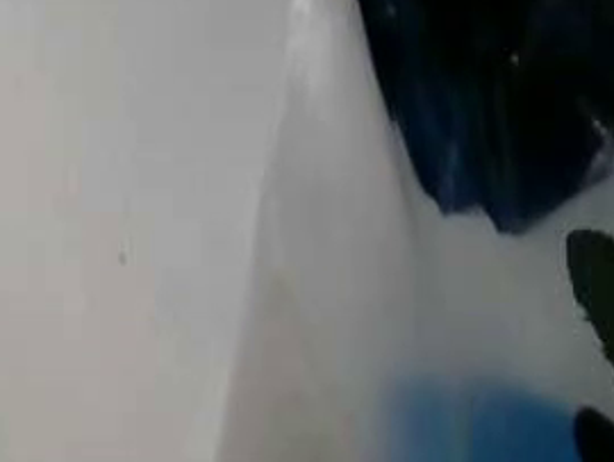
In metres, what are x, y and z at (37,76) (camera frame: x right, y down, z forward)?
(-0.076, -0.033, 0.200)

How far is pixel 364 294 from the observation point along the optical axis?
15.6 centimetres

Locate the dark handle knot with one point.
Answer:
(521,28)

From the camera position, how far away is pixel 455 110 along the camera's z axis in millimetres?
123

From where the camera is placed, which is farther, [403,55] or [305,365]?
[305,365]

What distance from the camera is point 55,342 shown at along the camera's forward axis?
240 millimetres

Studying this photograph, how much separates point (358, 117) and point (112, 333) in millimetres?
111

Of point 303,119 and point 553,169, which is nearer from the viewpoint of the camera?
point 553,169

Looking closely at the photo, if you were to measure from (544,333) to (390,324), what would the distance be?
0.099 ft

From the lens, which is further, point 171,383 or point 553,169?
point 171,383

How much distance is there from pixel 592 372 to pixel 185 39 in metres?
0.10

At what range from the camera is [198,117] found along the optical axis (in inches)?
6.78

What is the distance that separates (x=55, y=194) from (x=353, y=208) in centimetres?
10.5

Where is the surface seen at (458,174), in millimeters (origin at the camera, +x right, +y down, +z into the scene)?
(24, -7, 128)

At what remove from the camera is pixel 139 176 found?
19.1 centimetres

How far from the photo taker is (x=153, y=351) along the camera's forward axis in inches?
8.33

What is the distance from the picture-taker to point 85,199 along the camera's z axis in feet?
0.68

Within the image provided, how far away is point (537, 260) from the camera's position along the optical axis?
5.08 inches
